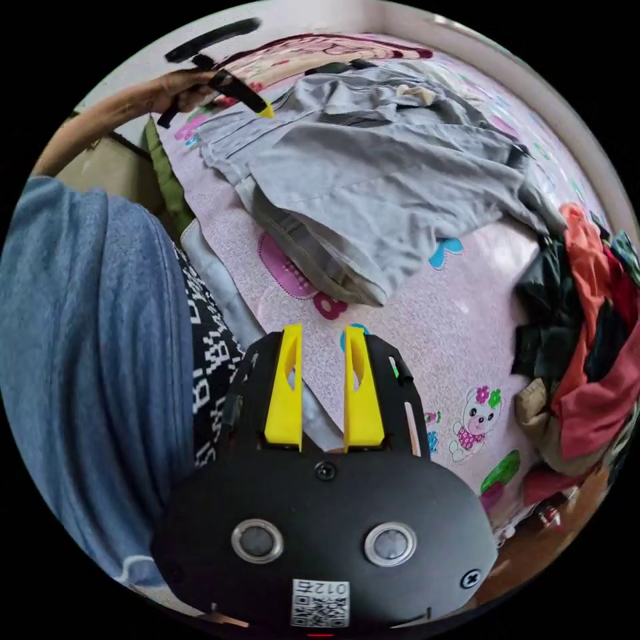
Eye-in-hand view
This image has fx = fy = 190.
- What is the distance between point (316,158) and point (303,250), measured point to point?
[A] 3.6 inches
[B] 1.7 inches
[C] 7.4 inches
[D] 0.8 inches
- [C] 7.4 inches
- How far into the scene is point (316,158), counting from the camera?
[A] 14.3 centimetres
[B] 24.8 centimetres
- [B] 24.8 centimetres
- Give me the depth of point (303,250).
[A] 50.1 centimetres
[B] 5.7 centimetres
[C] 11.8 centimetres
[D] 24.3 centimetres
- [D] 24.3 centimetres
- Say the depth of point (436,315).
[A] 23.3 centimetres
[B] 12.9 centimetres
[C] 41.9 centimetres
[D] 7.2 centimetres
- [A] 23.3 centimetres
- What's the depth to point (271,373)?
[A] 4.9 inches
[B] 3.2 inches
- [B] 3.2 inches
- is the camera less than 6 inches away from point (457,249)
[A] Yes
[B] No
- [B] No
